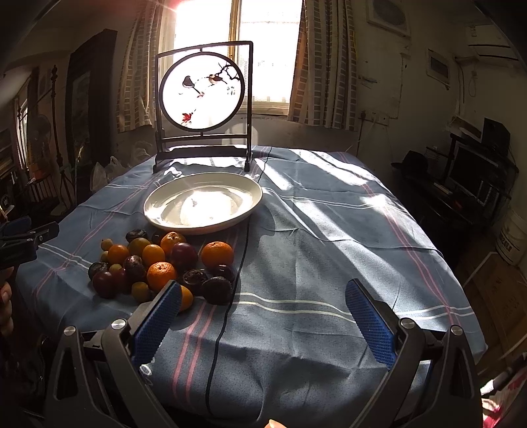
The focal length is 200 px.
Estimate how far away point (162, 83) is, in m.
0.510
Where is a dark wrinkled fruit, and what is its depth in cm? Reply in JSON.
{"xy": [216, 288], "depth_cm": 22.7}
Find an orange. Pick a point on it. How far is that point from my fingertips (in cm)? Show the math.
Where the fingertips would meet: at (266, 280), depth ~ 12.9 cm
Orange: at (216, 253), depth ~ 26.4 cm
Ahead = object depth - fingertip depth = 26.4 - 12.9 = 13.5 cm
Right of the fingertips ~ -6.5 cm
Down from the fingertips ~ 0.2 cm
Total distance = sqrt(ahead**2 + right**2 + down**2) = sqrt(13.5**2 + (-6.5)**2 + 0.2**2) = 15.0 cm
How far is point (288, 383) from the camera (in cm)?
14.3
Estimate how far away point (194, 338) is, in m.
0.177
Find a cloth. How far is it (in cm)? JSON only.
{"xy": [288, 356], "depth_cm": 16.1}
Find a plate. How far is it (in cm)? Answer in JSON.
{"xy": [206, 202], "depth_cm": 43.5}
